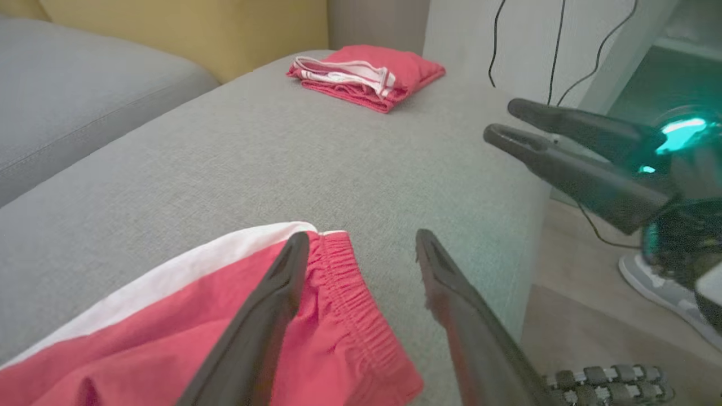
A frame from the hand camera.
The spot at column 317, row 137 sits 32 cm from the camera.
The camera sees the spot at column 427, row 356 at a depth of 19 cm.
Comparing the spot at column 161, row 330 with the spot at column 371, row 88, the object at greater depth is the spot at column 371, row 88.
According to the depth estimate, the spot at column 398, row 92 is 36 cm from the camera.
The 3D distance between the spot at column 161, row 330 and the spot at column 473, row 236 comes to 24 cm.
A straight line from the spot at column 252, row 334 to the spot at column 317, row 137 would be 28 cm long.
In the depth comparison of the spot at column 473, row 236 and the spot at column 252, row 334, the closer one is the spot at column 252, row 334.
